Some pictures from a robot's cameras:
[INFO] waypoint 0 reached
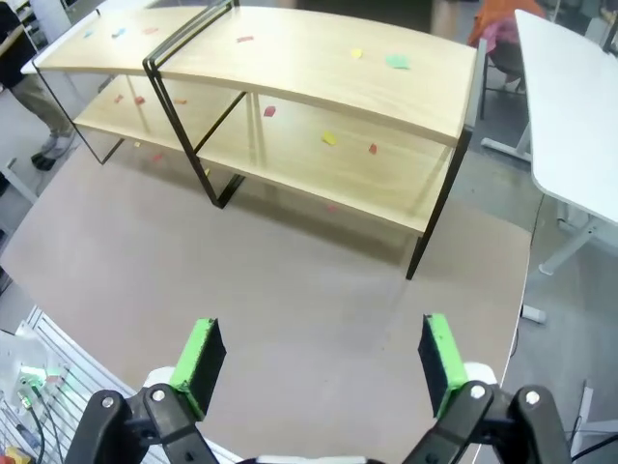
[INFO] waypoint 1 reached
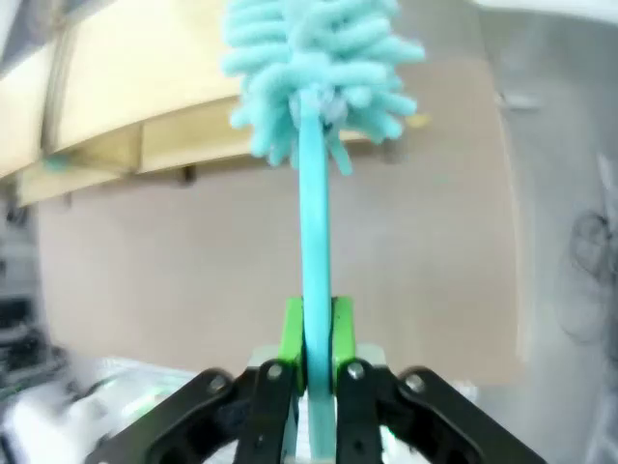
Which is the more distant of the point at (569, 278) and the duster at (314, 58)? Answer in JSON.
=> {"answer": "point at (569, 278)"}
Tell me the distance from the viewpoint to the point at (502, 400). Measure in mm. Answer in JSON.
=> {"answer_mm": 1299}
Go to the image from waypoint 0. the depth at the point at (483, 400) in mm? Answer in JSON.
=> {"answer_mm": 80}
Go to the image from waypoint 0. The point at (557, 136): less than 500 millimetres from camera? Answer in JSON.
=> {"answer": false}
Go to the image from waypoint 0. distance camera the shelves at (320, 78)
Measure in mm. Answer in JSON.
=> {"answer_mm": 362}
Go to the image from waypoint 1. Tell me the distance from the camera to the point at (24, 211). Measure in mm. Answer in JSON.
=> {"answer_mm": 1916}
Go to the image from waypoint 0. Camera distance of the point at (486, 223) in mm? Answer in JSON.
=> {"answer_mm": 638}
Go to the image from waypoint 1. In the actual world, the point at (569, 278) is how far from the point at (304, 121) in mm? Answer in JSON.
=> {"answer_mm": 1622}
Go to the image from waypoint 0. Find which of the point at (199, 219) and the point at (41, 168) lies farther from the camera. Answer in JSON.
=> {"answer": "point at (41, 168)"}
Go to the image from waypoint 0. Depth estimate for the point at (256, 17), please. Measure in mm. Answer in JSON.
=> {"answer_mm": 451}
